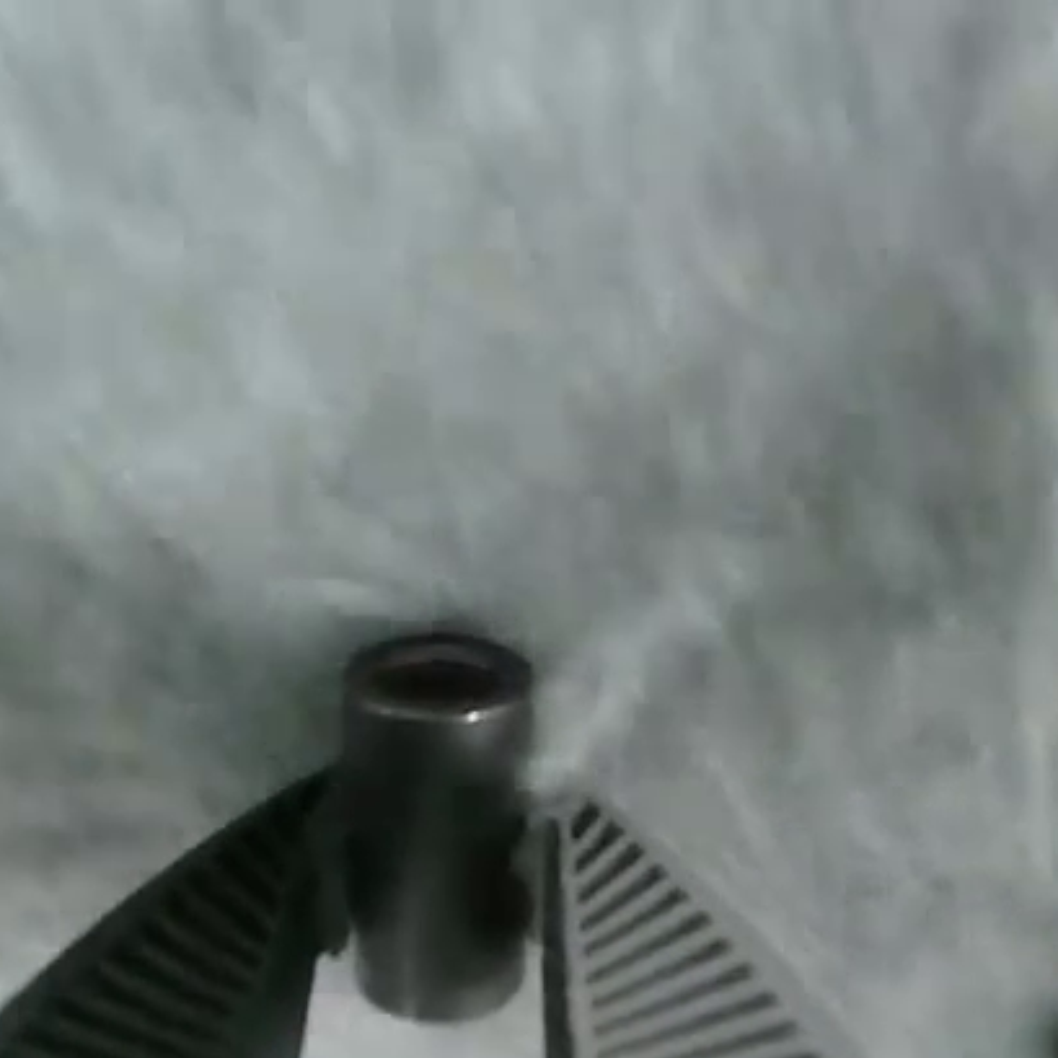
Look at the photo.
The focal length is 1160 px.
measured depth of the short black sleeve:
10 centimeters
the short black sleeve grip opening:
2 centimeters
